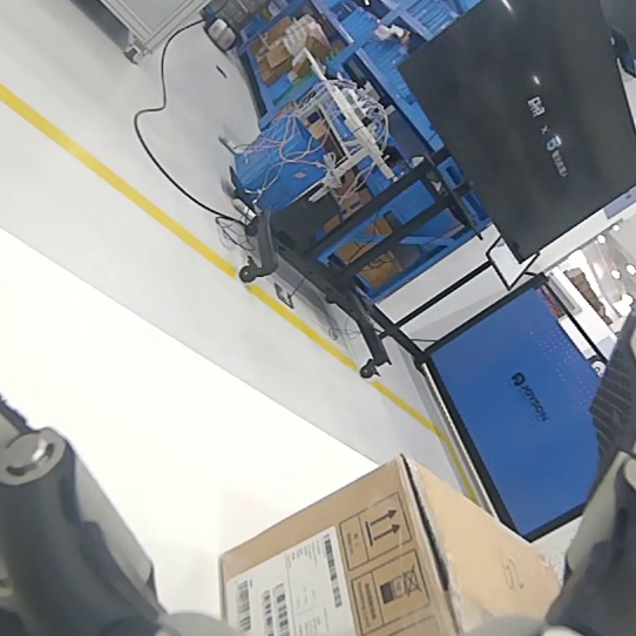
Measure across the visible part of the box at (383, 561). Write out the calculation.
True span ≈ 21.4 cm
Edges: (223, 607), (503, 527)
Span in the image = √((503 − 223)² + (607 − 527)²) = 291 px
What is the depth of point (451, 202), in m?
2.78
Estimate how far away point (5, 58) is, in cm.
180.8
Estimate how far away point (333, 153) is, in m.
2.99
